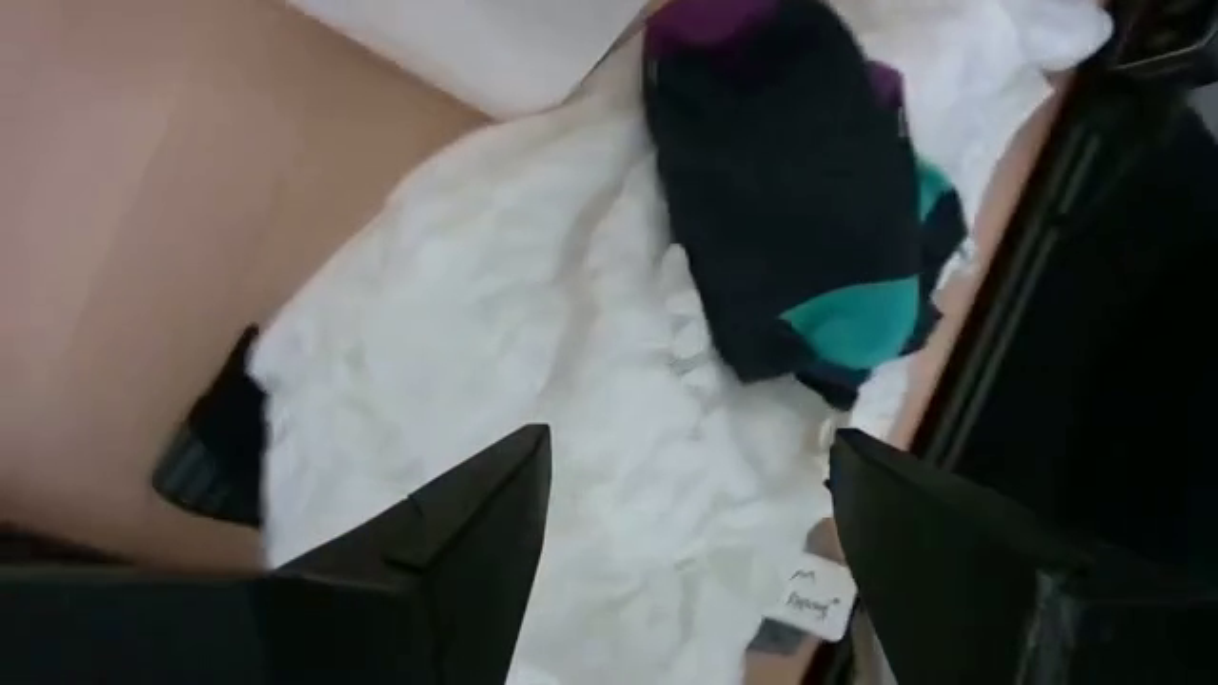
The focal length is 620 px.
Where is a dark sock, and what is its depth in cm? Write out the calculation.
Location: (800, 212)
Opposite edges: (675, 236), (910, 147)
Span in pixels = sqrt((910 - 675)^2 + (236 - 147)^2) = 251 px
Physical span ≈ 8.6 cm
Distance from the camera = focal length * physical span / span in pixels = 620 * 8.6 / 251 = 21.2 cm
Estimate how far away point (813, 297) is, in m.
0.221
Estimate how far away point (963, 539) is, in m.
0.066
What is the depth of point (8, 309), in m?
0.228
